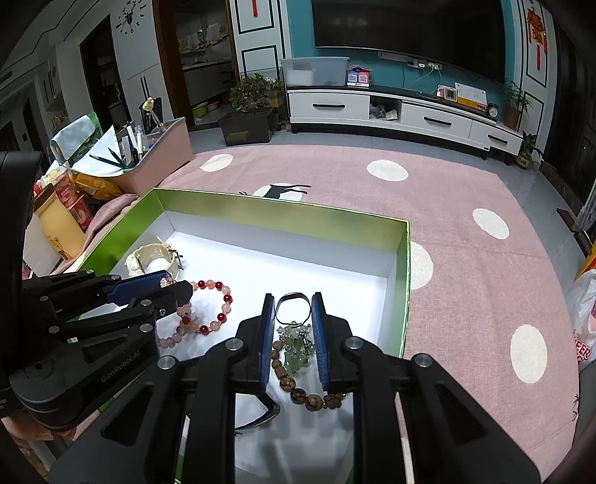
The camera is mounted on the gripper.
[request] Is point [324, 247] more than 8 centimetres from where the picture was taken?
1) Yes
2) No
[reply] 1
